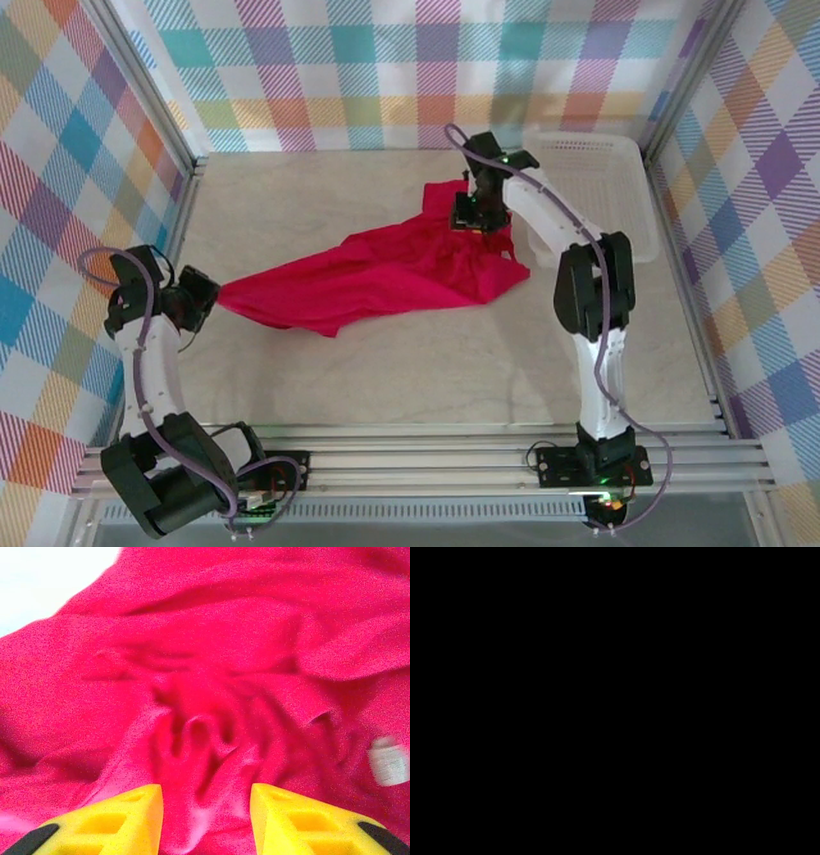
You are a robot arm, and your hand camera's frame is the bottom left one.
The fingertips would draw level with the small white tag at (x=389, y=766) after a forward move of 2 inches.
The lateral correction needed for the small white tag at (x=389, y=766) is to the right.
